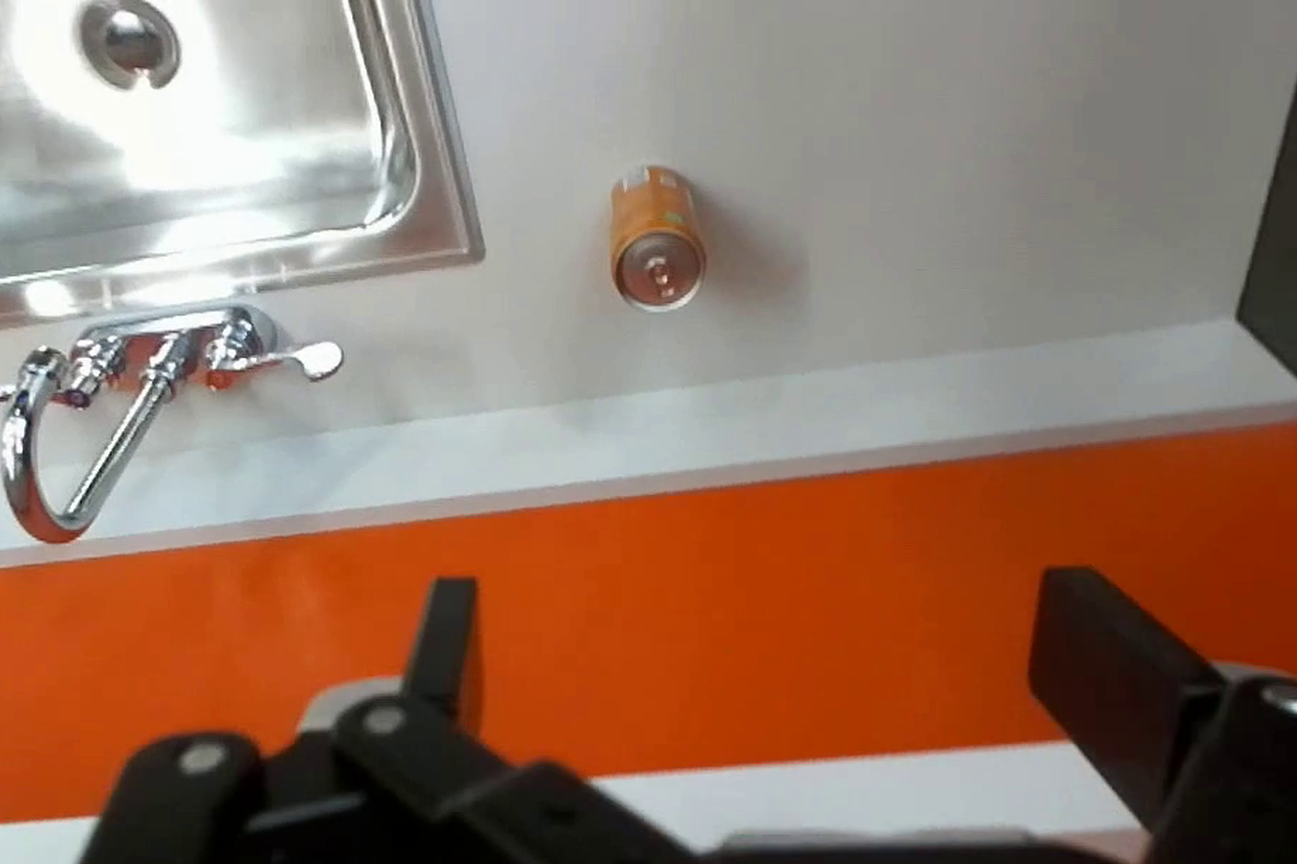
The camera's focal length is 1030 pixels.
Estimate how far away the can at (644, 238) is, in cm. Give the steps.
True size ~ 5.6 cm
Endpoints: (611, 238), (701, 238)
Apparent size = 701 - 611 = 90 px
Distance = focal length * true size / apparent size = 1030 * 5.6 / 90 = 64.1 cm
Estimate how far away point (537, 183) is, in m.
0.691
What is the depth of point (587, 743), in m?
0.575
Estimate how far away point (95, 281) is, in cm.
74.5
